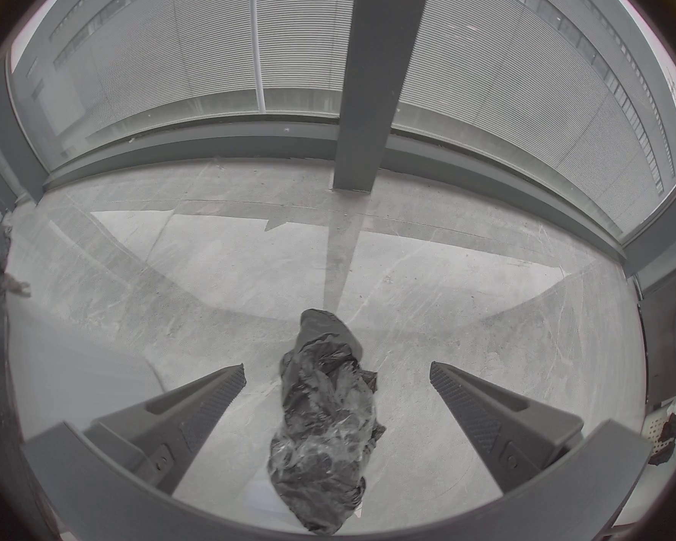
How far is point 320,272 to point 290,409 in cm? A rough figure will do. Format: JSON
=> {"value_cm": 15}
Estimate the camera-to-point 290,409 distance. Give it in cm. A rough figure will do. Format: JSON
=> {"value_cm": 12}
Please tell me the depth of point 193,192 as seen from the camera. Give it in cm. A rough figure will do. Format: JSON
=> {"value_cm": 28}
